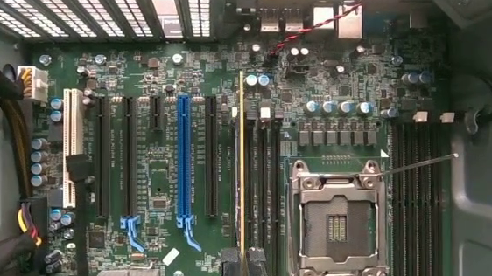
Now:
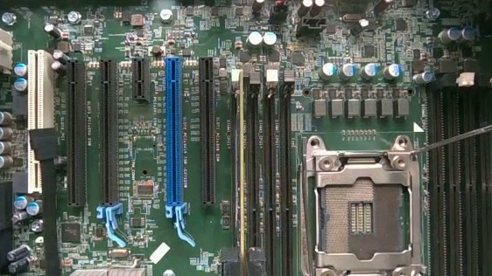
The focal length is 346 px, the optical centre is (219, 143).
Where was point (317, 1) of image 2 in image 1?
[302, 50]
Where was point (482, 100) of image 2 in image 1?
[435, 133]
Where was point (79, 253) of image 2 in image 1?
[103, 257]
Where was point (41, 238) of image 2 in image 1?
[72, 244]
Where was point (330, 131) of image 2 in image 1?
[312, 156]
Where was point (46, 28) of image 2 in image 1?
[78, 70]
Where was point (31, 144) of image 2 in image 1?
[67, 167]
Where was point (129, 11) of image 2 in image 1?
[146, 55]
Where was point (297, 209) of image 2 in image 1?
[284, 220]
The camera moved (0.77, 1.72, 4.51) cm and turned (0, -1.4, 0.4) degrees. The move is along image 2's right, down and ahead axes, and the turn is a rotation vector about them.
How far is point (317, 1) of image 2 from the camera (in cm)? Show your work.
Match in image 1: (302, 50)
Lens distortion: small
With the camera's turn undone = (302, 50) rotated by (0, 1.4, -0.4) degrees = (310, 49)
Shift in y = 49 - 1 = 48 px
Pixels from centre = 49 - 143 = -94 px
Depth = (focal length * move down - pixels from centre * move ahead) / shift = (346 * 1.72 - (-94) * 4.51) / 48 = (595.12 - (-423.94)) / 48 = 1019.06 / 48 = 21.2 cm
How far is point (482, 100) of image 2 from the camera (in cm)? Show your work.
Match in image 1: (435, 133)
Lens distortion: small
With the camera's turn undone = (435, 133) rotated by (0, 1.4, -0.4) degrees = (447, 131)
Shift in x = 447 - 482 = -35 px
Pixels from centre = 447 - 219 = 228 px
Depth = (focal length * move right - pixels from centre * move ahead) / shift = (346 * 0.77 - 228 * 4.51) / (-35) = (266.42 - 1028.28) / (-35) = -761.86 / (-35) = 21.8 cm
